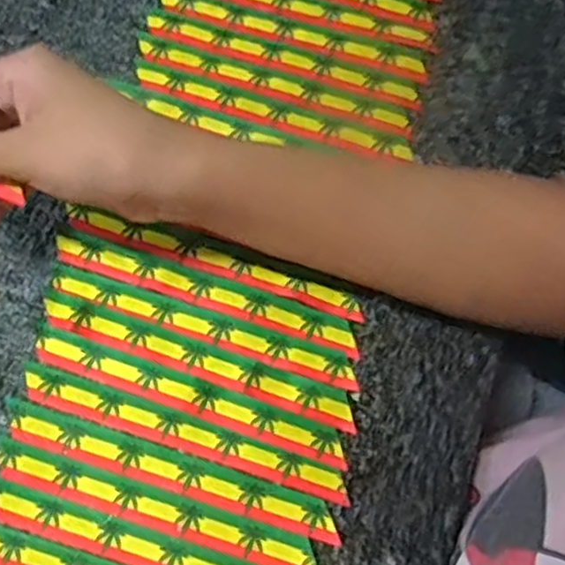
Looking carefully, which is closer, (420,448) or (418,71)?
(420,448)

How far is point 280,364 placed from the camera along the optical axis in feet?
1.230

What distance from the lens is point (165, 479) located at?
13.64 inches

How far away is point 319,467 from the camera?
35.9 cm

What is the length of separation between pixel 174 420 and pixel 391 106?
0.757 feet

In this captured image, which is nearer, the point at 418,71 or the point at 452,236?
the point at 452,236

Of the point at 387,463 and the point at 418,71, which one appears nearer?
the point at 387,463

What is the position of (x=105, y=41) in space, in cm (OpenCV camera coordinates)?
(-11.4, -15.3, 43.5)

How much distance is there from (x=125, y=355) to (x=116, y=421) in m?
0.036

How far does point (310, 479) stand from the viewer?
357 mm

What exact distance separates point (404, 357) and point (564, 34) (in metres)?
0.245

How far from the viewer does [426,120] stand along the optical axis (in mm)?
436

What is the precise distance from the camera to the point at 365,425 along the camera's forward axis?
371 millimetres

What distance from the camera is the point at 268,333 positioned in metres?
0.380

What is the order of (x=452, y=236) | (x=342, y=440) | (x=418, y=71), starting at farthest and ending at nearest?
(x=418, y=71) → (x=342, y=440) → (x=452, y=236)

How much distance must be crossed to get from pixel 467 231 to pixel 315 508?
0.155 metres

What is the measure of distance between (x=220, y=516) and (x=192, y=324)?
0.102m

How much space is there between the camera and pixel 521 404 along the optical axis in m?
0.501

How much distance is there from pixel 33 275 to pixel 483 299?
0.784 feet

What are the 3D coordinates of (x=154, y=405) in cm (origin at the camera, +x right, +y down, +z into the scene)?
(-6.9, 6.5, 35.9)

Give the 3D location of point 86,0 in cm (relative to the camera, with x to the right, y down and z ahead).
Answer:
(-12.9, -18.3, 44.5)

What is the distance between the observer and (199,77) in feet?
1.403

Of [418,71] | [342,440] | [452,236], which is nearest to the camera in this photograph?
[452,236]
